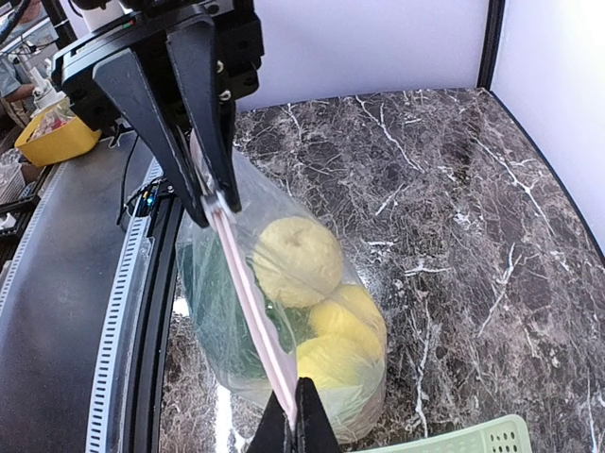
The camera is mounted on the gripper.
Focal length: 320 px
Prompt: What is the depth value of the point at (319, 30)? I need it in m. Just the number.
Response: 0.627

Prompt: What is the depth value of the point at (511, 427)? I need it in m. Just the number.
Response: 0.226

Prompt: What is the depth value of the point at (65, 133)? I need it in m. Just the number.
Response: 0.691

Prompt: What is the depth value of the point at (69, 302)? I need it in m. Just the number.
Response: 0.482

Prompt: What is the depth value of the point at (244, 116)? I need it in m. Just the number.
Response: 0.728

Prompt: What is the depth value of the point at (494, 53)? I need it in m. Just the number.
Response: 0.628

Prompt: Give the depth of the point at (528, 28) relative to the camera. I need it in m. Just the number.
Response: 0.473

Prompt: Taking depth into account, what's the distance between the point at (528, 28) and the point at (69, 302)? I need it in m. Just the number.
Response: 1.069

